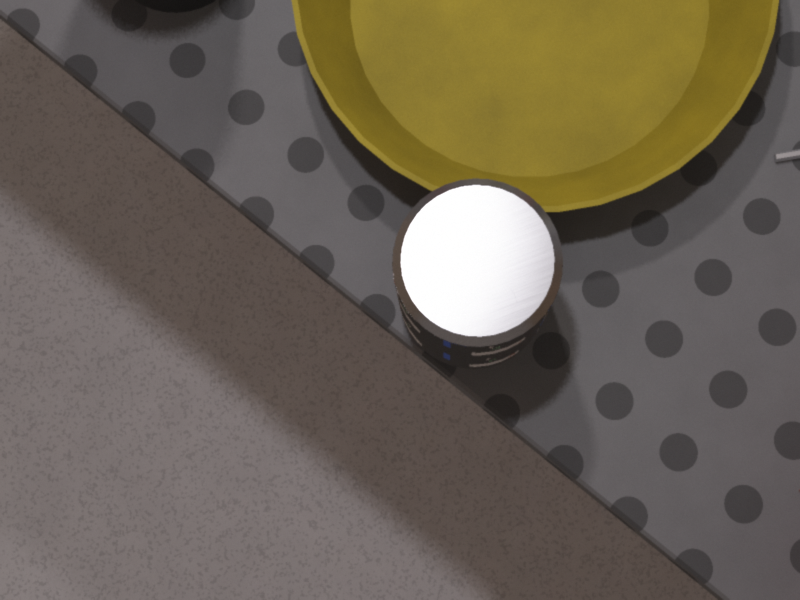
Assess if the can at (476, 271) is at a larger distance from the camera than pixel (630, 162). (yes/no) no
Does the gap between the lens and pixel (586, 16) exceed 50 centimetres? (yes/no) yes
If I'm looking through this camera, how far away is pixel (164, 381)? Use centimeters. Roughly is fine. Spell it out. one hundred fifty-six centimetres
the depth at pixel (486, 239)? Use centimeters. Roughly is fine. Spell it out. sixty-two centimetres
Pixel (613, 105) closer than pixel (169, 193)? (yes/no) yes
